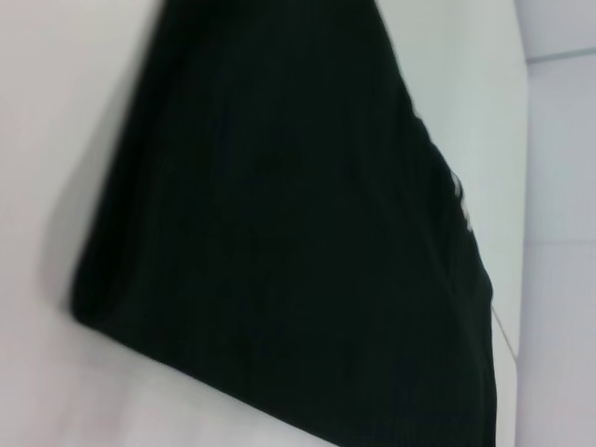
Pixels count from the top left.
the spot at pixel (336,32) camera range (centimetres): 28
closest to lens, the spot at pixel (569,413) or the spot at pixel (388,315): spot at pixel (388,315)
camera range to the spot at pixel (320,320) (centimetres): 28
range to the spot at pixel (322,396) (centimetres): 29
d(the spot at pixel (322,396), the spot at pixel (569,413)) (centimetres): 73
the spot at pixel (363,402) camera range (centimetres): 33
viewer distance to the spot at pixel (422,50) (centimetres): 49
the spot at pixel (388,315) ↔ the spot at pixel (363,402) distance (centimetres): 6
